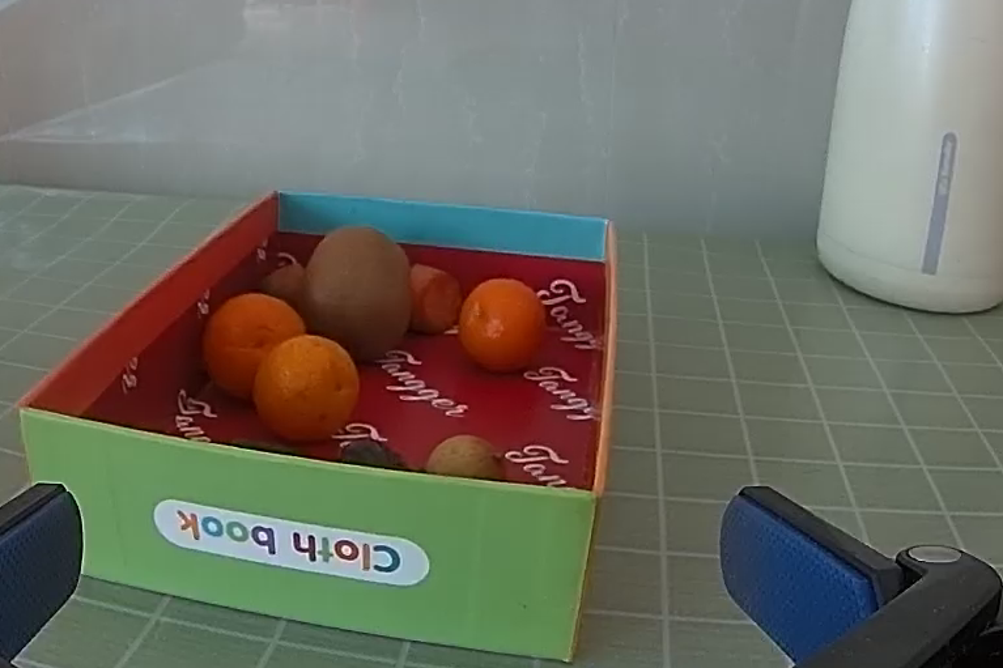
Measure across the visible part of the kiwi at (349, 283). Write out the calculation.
Real size ≈ 4.9 cm
Edges: (310, 260), (409, 319)
Size in the image = √((409 − 310)² + (319 − 260)²) = 115 px
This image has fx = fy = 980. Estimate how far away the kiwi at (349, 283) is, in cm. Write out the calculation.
Depth = focal length × real size ÷ size in the image = 980 × 4.9 ÷ 115 = 41.8 cm
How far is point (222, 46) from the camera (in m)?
0.668
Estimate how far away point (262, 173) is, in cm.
69.0
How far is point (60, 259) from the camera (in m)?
0.541
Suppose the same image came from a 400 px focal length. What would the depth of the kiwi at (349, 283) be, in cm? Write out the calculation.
Depth = focal length × real size ÷ size in the image = 400 × 4.9 ÷ 115 = 17.0 cm
